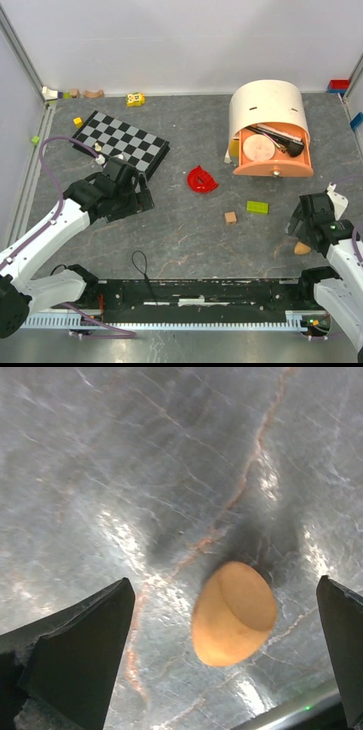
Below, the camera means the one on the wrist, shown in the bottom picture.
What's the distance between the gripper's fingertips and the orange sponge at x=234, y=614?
Approximately 13 mm.
